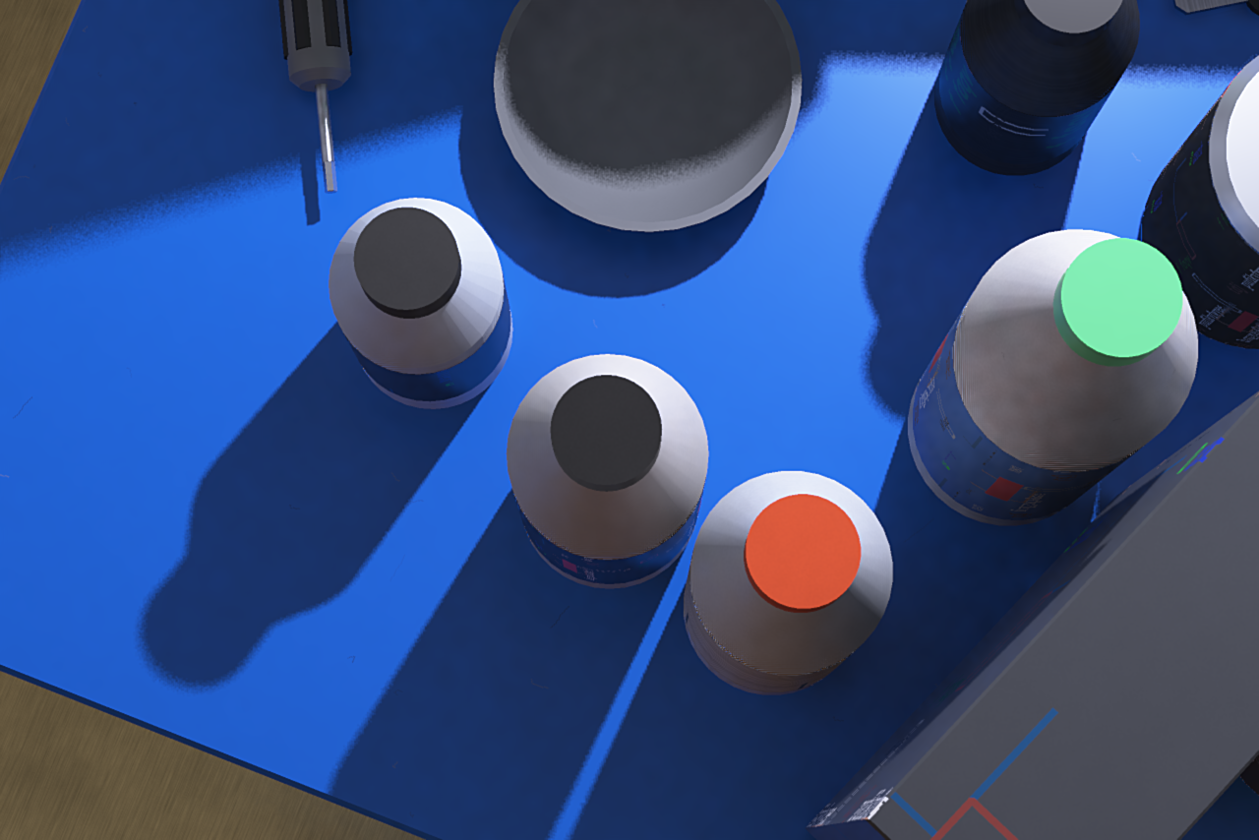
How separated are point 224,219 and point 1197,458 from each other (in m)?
0.35

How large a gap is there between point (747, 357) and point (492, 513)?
0.10 metres

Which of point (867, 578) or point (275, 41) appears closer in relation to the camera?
point (867, 578)

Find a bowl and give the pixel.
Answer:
(647, 104)

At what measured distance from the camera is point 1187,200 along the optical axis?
793mm

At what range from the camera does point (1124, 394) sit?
2.257 ft

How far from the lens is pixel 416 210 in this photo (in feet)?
2.49

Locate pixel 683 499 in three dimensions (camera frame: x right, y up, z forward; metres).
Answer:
(0.015, -0.022, 0.747)

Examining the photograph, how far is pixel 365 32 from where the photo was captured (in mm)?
878

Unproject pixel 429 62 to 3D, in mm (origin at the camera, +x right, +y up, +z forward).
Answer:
(-66, 118, 876)

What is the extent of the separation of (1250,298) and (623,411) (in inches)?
8.20

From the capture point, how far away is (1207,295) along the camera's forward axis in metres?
0.82

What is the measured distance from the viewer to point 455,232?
77.8 centimetres

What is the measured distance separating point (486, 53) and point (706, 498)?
0.16 metres

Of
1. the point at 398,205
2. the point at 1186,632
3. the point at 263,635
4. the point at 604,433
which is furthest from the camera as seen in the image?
the point at 263,635

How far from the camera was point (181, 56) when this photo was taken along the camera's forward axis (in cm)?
87.6

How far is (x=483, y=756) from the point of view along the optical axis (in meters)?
0.84
